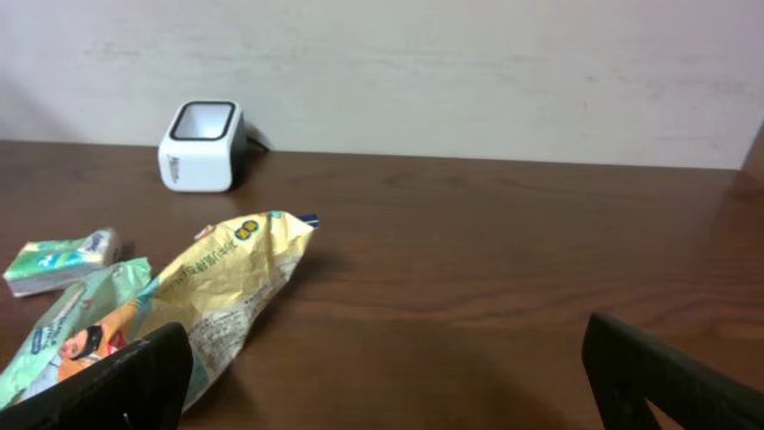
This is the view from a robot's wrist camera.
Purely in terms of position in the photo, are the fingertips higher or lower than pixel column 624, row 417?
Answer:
Higher
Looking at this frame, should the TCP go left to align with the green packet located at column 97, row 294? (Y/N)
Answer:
Y
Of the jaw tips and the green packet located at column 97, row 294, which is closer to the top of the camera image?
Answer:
The green packet located at column 97, row 294
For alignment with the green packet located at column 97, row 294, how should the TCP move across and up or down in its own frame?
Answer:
20.4 cm to the left / 9.7 cm down
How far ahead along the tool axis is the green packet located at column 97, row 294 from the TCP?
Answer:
Approx. 15.4 cm
